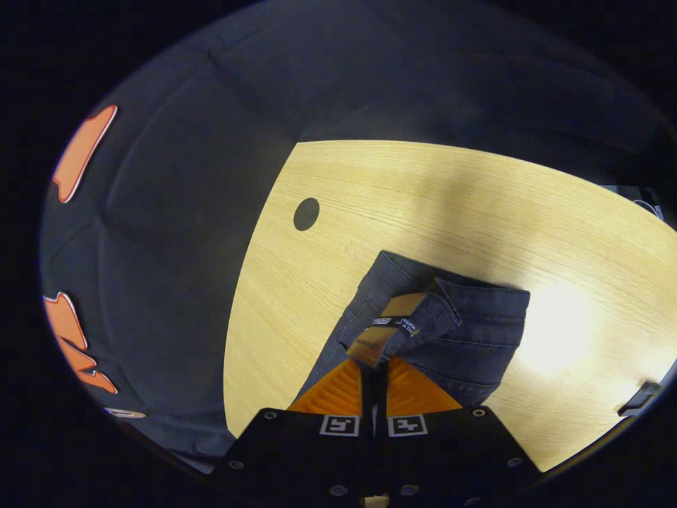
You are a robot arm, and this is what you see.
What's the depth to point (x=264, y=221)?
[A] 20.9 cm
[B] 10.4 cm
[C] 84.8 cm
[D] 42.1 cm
D

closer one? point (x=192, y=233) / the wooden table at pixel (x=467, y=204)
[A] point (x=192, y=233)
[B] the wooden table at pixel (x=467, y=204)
B

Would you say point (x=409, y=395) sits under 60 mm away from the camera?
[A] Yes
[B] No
B

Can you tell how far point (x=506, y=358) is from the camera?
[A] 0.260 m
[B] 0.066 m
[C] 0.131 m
C

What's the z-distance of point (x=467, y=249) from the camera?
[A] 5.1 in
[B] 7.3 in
B

